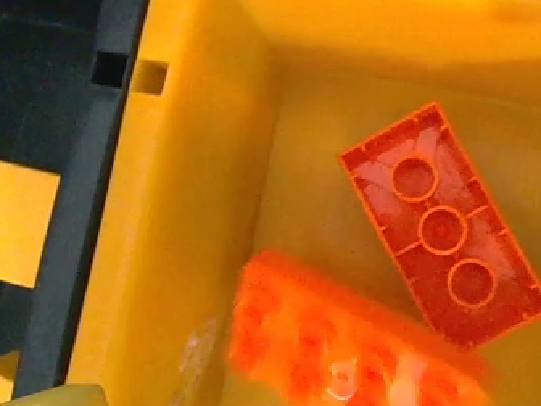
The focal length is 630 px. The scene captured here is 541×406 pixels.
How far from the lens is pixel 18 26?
224 millimetres

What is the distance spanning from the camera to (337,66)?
0.610 ft

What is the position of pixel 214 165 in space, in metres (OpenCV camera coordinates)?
(-0.013, -0.009, 0.157)

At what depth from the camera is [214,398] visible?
0.637 ft

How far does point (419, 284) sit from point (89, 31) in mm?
138

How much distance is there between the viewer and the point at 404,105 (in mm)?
188

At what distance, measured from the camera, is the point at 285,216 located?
0.645 feet

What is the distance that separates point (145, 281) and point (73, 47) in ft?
0.382

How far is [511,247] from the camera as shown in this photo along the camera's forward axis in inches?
6.32

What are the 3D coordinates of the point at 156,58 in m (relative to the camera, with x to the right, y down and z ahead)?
(-0.022, -0.029, 0.128)

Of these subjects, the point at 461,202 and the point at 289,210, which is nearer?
the point at 461,202

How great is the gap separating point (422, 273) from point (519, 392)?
0.166ft

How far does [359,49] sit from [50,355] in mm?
101

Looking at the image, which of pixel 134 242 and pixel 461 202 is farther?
pixel 461 202

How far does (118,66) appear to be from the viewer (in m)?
0.130

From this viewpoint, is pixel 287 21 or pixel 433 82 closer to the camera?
pixel 287 21

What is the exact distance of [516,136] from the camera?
179 millimetres

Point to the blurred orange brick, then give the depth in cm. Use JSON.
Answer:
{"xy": [361, 364], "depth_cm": 14.7}
